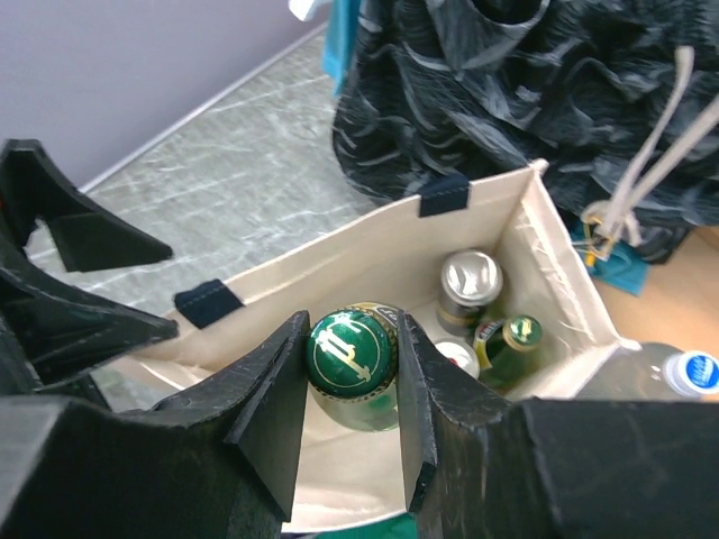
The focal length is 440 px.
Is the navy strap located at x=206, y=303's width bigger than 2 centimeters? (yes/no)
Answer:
yes
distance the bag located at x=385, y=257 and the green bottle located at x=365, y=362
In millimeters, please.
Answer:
Approximately 291 millimeters.
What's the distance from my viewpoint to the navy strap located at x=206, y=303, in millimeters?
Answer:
The navy strap located at x=206, y=303 sits about 314 millimeters away.
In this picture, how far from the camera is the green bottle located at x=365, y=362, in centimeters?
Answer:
Close to 9.8 centimeters.
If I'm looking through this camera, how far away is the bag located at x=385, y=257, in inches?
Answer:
Around 15.2 inches.
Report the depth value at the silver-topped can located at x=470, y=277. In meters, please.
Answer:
Its depth is about 0.406 meters.
